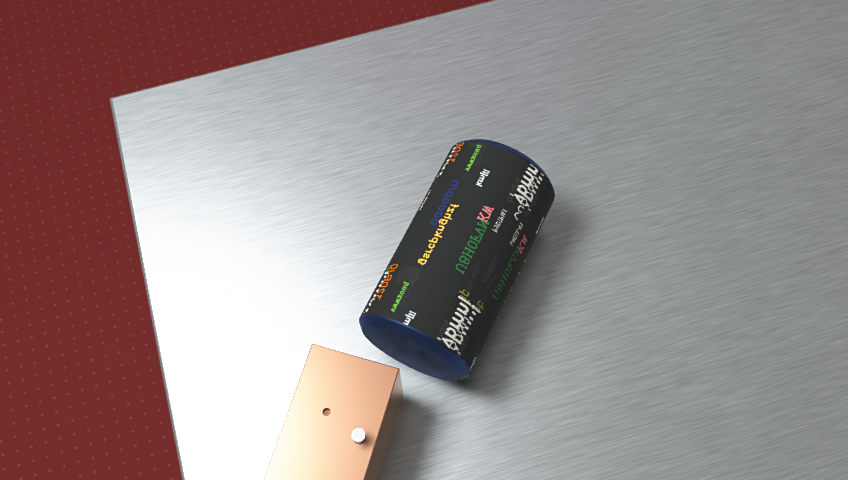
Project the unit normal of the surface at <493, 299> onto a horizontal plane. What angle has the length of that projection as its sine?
Approximately 62°
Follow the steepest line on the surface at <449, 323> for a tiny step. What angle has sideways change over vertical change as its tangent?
Approximately 63°
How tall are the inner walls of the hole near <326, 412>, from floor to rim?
Approximately 0.4 centimeters
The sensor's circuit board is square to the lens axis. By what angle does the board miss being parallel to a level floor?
Approximately 23°
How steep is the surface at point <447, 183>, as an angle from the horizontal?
Approximately 40°
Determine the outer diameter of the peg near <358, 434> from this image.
Approximately 0.7 centimeters
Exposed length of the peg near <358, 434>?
Approximately 0.7 centimeters
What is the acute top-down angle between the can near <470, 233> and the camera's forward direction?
Approximately 28°
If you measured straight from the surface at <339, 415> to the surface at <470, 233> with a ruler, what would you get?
Approximately 11.5 centimeters
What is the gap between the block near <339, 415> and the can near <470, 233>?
Approximately 1.4 centimeters
